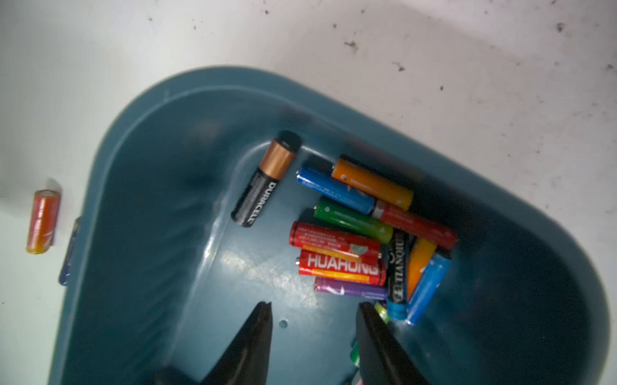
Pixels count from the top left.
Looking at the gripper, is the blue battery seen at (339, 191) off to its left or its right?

right

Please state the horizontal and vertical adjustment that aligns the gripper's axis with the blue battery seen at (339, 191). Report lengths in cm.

1.5 centimeters right, 3.8 centimeters up

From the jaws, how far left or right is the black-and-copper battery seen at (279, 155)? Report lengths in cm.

1.6 centimeters left

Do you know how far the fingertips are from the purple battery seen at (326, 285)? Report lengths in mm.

around 30 millimeters

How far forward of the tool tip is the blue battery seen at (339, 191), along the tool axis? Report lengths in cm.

around 3.8 centimeters

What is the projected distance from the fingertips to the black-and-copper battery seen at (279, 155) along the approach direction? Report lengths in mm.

around 45 millimeters

